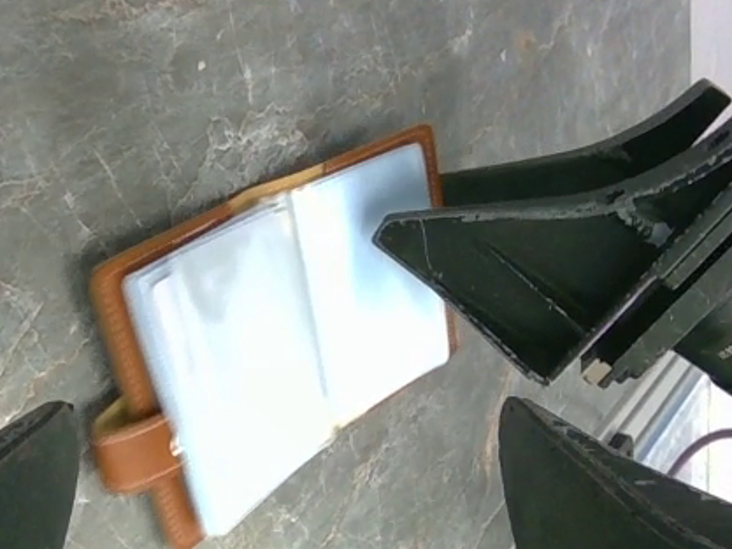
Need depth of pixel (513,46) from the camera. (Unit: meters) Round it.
approx. 0.39 m
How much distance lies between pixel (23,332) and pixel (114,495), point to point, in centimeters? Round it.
approx. 6 cm
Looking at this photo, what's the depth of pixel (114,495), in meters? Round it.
approx. 0.22 m
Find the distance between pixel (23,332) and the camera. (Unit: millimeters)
approx. 196 mm
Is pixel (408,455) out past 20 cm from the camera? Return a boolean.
true
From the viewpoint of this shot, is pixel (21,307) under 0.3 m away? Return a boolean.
true
